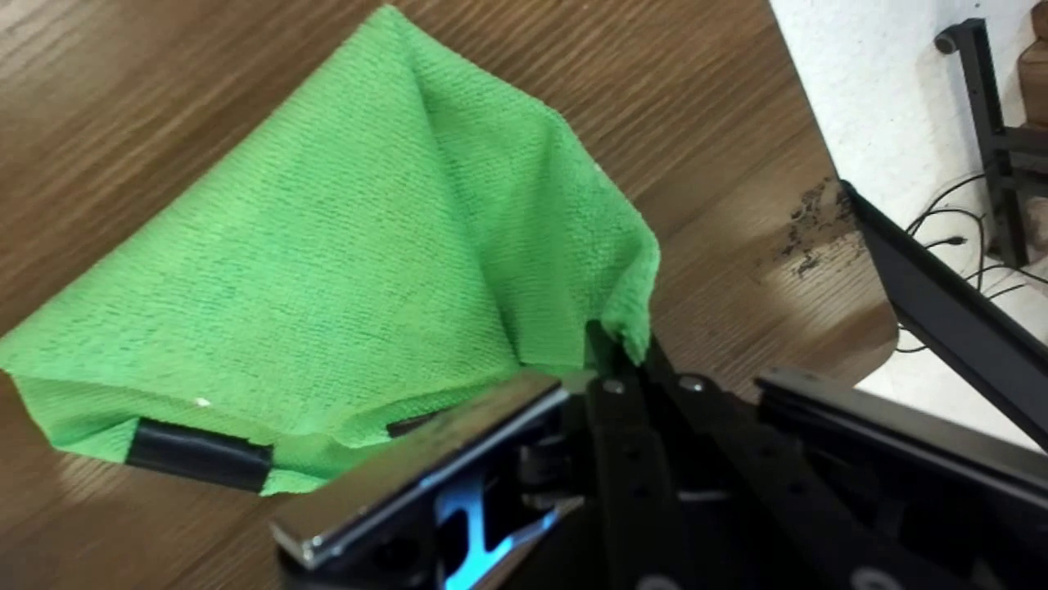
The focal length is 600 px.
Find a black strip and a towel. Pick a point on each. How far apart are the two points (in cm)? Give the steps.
Black strip: at (200, 454), depth: about 22.7 cm
Towel: at (327, 270), depth: about 21.1 cm
Difference in the image plane: about 8.7 cm
Depth difference = 22.7 - 21.1 = 1.6 cm
Total distance = sqrt(difference in the image plane^2 + depth difference^2) = sqrt(8.7^2 + 1.6^2) = 8.8 cm
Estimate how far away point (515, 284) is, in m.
0.22
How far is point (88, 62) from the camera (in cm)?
18.3
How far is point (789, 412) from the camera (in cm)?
12.1
